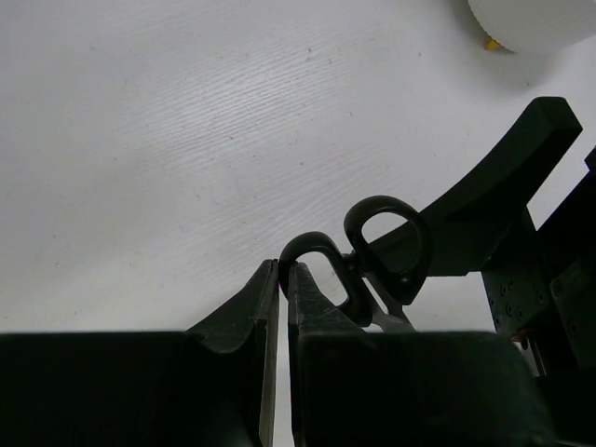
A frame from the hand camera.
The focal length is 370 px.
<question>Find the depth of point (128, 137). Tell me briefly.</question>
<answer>About 248mm.</answer>
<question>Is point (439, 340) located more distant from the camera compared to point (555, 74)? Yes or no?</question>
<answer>No</answer>
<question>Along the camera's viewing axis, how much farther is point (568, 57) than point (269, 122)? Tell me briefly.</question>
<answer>91mm.</answer>
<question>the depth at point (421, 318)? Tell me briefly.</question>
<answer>Maybe 324mm.</answer>
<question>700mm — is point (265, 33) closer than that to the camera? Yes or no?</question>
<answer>Yes</answer>
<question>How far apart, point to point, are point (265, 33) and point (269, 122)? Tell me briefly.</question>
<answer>Roughly 67mm.</answer>
